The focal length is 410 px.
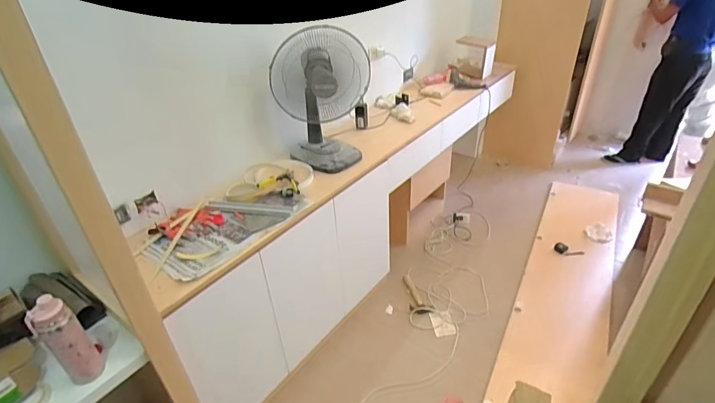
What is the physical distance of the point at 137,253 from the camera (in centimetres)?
141.0

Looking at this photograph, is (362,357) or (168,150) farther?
(362,357)

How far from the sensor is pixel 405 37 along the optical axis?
8.522ft

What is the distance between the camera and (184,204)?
70.44 inches

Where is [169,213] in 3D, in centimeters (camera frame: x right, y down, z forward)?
(-71.2, 4.7, 157.2)

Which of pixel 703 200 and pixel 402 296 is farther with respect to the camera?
pixel 402 296

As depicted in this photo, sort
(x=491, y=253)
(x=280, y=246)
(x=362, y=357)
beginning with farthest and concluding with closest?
(x=491, y=253), (x=362, y=357), (x=280, y=246)

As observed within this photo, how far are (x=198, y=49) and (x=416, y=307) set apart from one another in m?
1.644

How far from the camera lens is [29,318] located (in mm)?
976

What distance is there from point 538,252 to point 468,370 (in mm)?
1009

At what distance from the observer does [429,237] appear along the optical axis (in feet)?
9.038

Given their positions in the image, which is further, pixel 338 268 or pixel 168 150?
pixel 338 268

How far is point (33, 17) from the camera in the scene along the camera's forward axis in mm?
1214

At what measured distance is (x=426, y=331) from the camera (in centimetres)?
213.2

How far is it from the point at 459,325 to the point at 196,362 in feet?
4.202

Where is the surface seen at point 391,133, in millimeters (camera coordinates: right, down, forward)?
(176, -353, 2149)

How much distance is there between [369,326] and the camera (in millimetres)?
2094

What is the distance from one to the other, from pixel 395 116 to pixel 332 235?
828mm

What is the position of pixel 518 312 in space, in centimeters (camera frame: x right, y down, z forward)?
(85.2, 58.9, 219.0)

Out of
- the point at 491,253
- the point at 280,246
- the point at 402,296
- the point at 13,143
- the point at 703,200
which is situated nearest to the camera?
the point at 703,200

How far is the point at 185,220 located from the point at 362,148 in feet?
2.876

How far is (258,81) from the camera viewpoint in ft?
6.017

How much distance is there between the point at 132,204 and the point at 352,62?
40.37 inches
